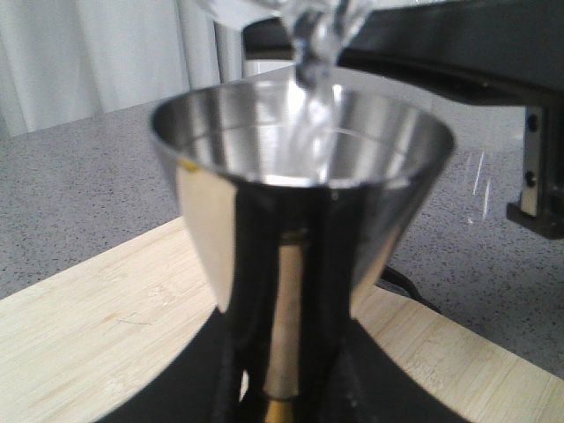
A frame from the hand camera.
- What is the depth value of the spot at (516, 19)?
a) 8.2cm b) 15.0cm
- a)
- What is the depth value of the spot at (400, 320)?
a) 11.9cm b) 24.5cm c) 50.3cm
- b)
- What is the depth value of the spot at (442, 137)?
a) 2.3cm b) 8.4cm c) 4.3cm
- b)
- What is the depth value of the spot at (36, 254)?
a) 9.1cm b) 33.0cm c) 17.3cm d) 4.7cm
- b)
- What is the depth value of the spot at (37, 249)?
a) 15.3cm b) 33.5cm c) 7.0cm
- b)
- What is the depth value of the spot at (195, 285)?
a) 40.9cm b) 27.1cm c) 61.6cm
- b)
